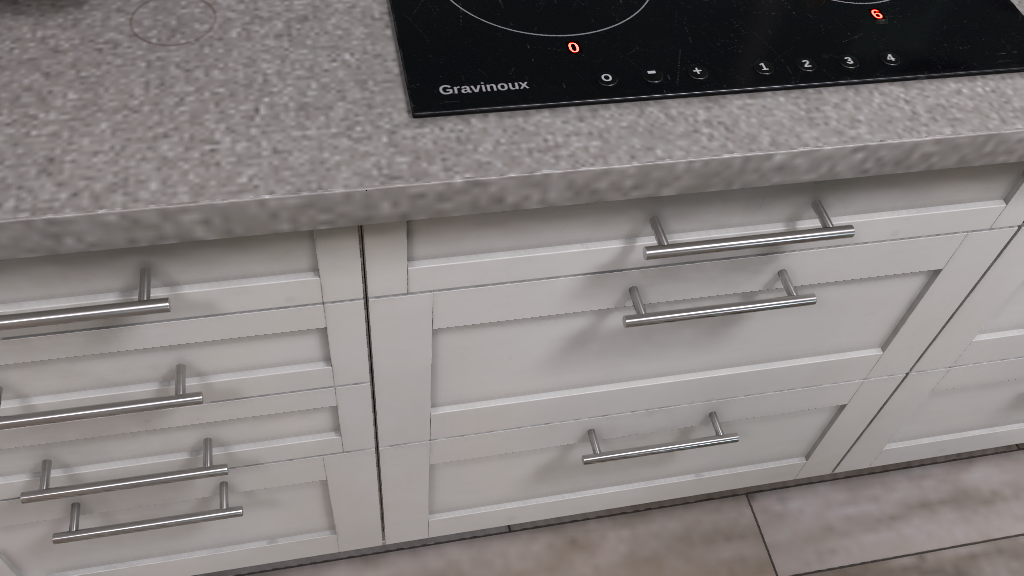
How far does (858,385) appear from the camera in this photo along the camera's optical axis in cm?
120.2

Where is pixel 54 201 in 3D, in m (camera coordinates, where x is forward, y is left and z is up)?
(0.652, 0.321, 0.061)

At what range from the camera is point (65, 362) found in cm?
85.0

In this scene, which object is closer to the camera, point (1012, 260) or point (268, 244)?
point (268, 244)

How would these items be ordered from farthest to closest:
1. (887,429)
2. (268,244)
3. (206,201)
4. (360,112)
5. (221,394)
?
(887,429) → (221,394) → (268,244) → (360,112) → (206,201)

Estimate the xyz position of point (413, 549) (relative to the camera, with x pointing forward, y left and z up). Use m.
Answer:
(1.459, 0.154, -0.410)

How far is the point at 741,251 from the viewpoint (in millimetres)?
912

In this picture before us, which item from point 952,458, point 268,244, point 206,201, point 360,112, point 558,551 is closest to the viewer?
point 206,201

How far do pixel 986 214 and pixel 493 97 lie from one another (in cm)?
54.2

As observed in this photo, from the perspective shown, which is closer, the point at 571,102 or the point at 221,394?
the point at 571,102

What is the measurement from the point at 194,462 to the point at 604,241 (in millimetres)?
518

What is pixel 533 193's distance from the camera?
2.373ft

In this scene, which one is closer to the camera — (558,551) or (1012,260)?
(1012,260)

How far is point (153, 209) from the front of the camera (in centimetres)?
65.7

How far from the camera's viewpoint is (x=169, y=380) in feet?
2.967

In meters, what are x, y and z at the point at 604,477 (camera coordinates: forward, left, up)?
(1.290, -0.128, -0.263)

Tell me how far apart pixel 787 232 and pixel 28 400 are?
72.4cm

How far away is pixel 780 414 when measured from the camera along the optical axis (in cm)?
124.3

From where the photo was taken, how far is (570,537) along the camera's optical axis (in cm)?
149.2

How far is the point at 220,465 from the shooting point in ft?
3.170

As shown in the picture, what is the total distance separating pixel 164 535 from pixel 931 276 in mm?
965

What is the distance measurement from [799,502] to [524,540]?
1.546 ft

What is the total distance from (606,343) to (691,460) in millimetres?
374
